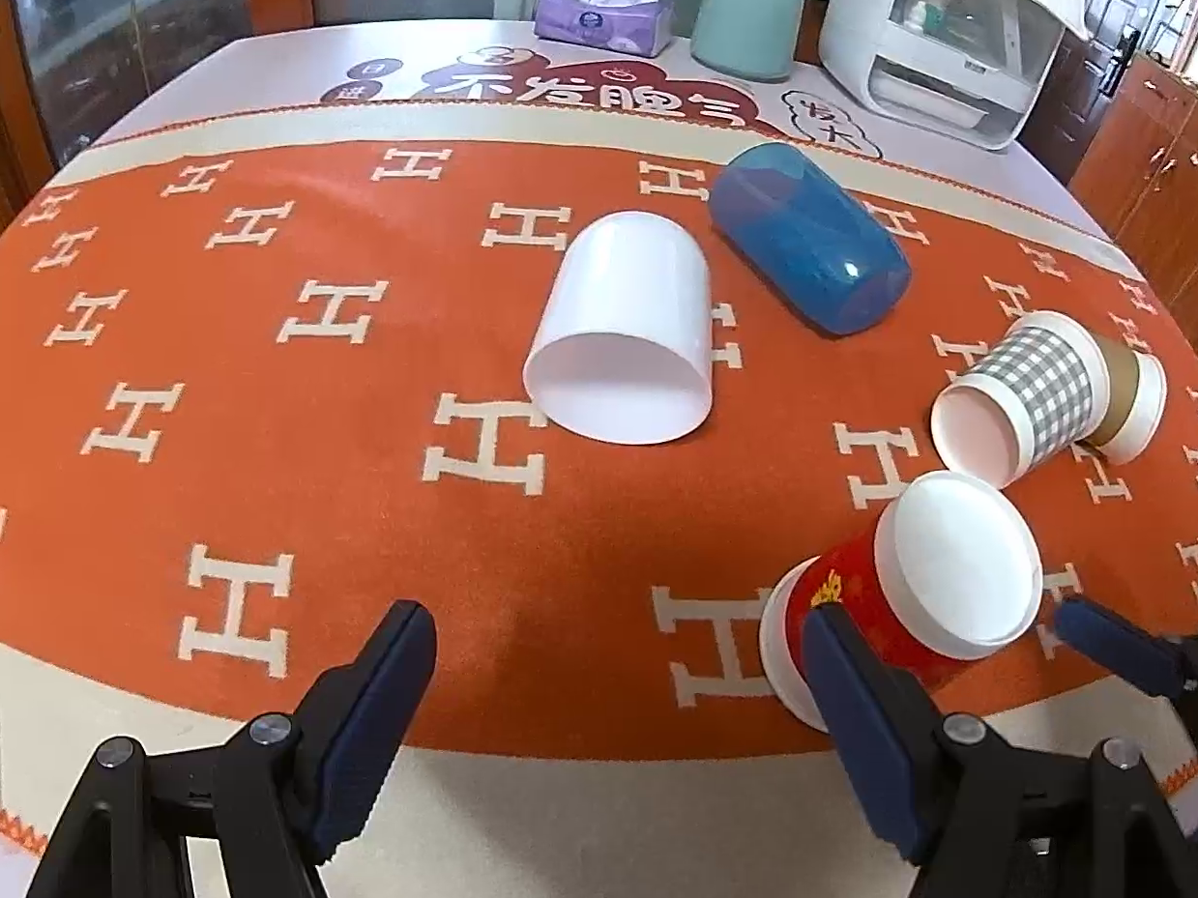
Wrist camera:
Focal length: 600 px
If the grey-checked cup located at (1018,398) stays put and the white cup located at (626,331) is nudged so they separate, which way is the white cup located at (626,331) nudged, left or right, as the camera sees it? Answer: left
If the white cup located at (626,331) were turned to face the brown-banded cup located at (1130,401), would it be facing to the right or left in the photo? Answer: right
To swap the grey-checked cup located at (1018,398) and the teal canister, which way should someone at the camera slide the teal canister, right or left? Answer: right
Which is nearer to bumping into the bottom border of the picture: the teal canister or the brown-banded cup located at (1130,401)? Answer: the brown-banded cup
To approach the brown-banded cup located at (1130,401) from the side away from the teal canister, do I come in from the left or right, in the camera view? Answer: right
